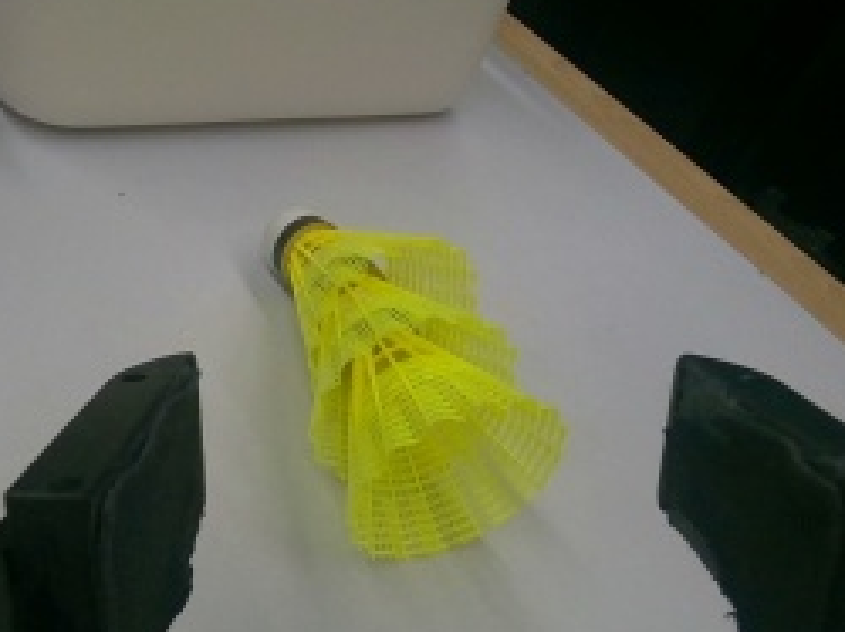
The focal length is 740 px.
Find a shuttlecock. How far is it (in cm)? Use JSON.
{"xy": [457, 481], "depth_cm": 22.8}
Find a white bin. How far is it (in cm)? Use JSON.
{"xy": [119, 35], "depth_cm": 28.0}
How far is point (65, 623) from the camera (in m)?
0.068
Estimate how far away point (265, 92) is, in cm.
33.1
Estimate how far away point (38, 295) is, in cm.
24.3
